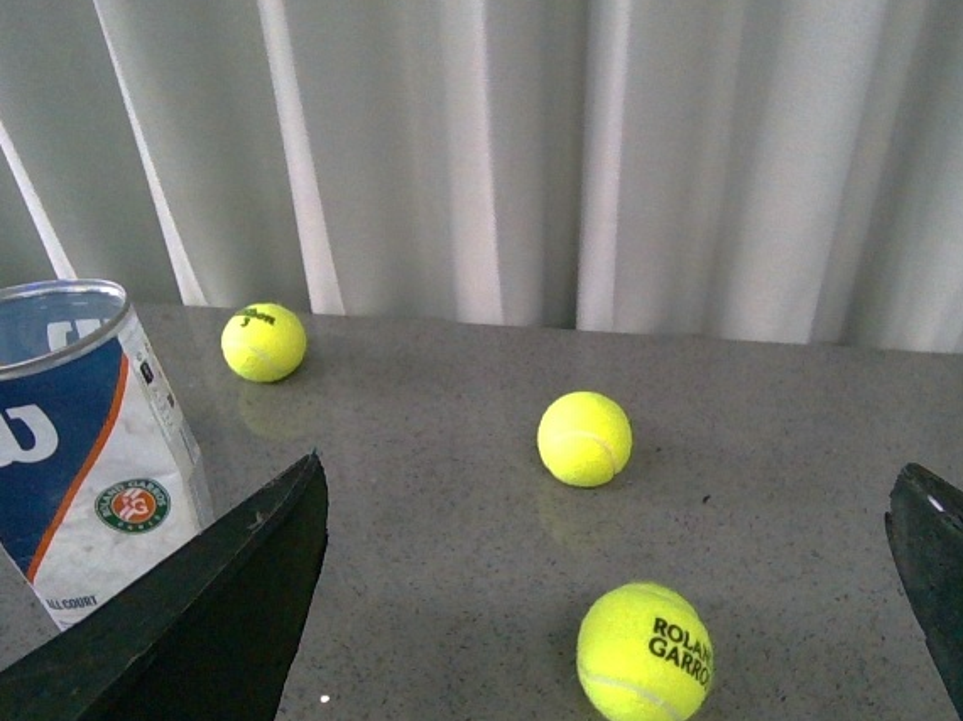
left/right shift for the can @ (83, 444): 19 centimeters to the left
